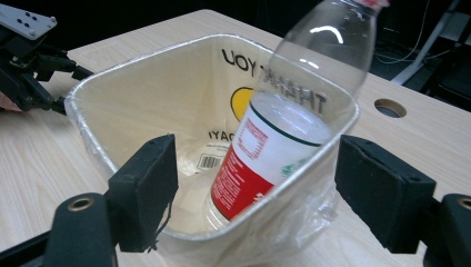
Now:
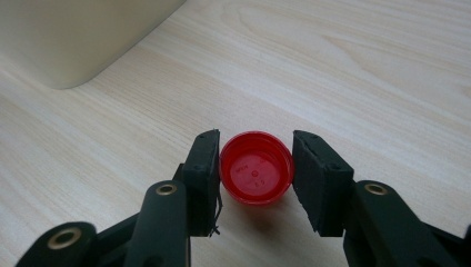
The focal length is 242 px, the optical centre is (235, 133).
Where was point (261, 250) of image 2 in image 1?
out of view
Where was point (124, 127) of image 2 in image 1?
out of view
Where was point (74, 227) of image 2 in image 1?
on the gripper
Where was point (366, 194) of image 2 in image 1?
on the gripper
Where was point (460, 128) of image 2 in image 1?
out of view
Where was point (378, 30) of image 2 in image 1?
out of view
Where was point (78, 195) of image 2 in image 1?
out of view
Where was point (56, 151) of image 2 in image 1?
out of view
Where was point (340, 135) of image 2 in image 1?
out of view
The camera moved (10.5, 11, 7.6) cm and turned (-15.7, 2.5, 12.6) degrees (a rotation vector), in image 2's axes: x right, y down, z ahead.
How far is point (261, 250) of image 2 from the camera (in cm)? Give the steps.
Same point in image 1: out of view, so can't triangulate
Depth: about 10.8 cm
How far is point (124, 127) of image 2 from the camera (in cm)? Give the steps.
Same point in image 1: out of view, so can't triangulate
Depth: about 14.4 cm
